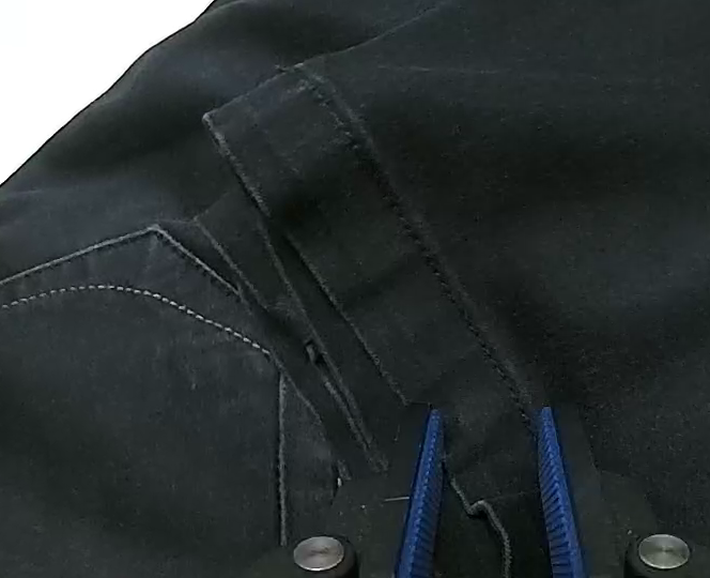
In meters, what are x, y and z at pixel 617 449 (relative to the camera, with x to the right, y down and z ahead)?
(0.049, 0.031, 0.116)

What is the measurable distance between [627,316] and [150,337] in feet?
0.356

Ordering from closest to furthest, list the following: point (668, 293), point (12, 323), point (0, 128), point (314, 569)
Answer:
point (314, 569) < point (668, 293) < point (12, 323) < point (0, 128)

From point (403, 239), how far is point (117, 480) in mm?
88

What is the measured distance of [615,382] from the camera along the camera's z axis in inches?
4.69

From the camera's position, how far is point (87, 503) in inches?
5.82

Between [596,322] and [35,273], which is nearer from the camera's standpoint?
[596,322]

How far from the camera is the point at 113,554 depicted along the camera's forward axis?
142 millimetres

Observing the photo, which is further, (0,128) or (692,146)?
(0,128)

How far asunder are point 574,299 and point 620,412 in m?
0.024

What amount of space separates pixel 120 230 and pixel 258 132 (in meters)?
0.048

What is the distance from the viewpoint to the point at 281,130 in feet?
0.485

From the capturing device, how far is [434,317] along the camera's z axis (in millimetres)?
134

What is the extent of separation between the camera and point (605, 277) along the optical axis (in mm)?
124

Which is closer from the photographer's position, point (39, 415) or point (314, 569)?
point (314, 569)

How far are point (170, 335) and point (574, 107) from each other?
10.6cm

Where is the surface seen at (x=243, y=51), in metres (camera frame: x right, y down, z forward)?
(-0.032, -0.063, 0.170)

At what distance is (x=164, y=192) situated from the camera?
0.169m

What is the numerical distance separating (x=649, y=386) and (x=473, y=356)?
0.036 meters

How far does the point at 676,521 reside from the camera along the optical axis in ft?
0.357

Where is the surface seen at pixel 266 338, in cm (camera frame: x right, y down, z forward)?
(-2.0, 1.1, 14.6)

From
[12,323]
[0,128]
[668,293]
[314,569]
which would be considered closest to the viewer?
[314,569]

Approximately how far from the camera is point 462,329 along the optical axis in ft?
0.432
